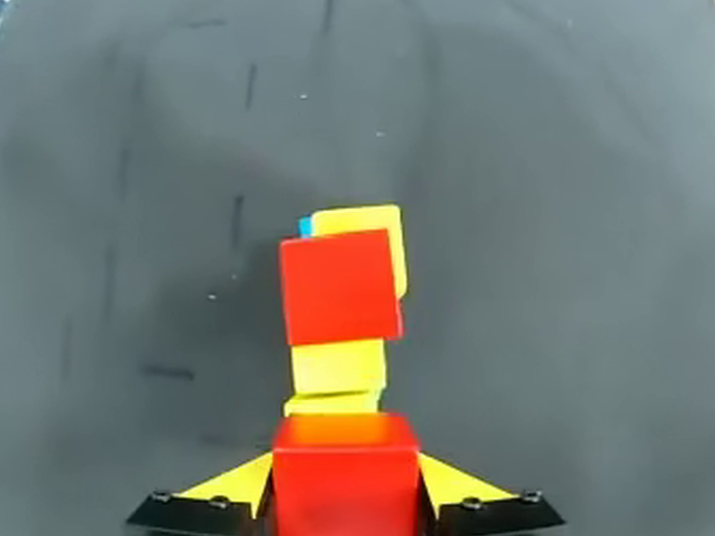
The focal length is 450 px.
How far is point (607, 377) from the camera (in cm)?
22.3
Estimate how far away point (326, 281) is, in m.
0.12
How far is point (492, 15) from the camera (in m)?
0.25
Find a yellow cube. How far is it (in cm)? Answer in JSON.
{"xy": [345, 366], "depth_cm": 14.7}
